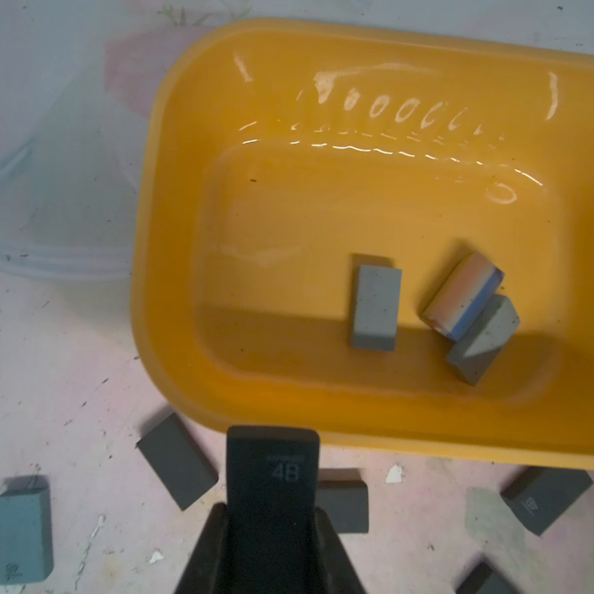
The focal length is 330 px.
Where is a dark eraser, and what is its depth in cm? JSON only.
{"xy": [180, 465], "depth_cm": 18.4}
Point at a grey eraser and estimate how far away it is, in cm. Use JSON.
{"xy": [378, 279], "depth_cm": 18.5}
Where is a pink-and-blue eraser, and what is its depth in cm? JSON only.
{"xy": [471, 285], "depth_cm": 18.1}
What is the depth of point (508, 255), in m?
0.198
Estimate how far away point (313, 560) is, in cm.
7.6
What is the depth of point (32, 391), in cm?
19.3
